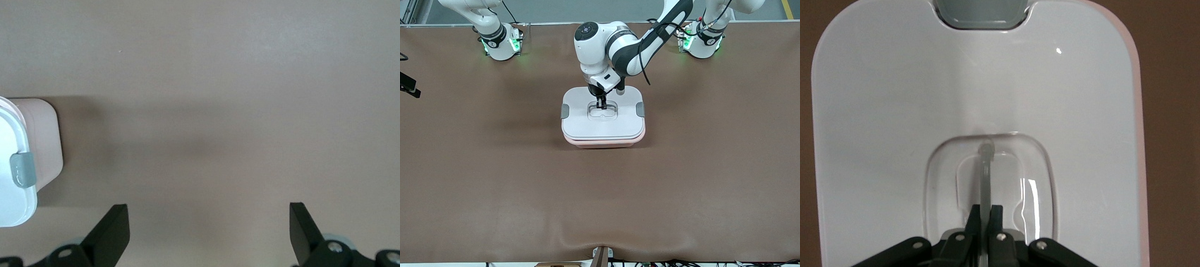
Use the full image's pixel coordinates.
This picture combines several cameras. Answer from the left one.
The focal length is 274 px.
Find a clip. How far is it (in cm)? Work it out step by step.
Location: (22, 170)
Edge pixels: (20, 153), (26, 188)
Size in pixels = sqrt((26 - 20)^2 + (188 - 153)^2) = 36 px
Real size ≈ 6.7 cm
Distance from the camera = focal length * real size / size in pixels = 274 * 6.7 / 36 = 51.0 cm
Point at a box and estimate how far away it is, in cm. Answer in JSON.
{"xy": [42, 140], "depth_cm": 55.8}
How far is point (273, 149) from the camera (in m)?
0.625
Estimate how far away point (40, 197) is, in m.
0.671
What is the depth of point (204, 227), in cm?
66.5
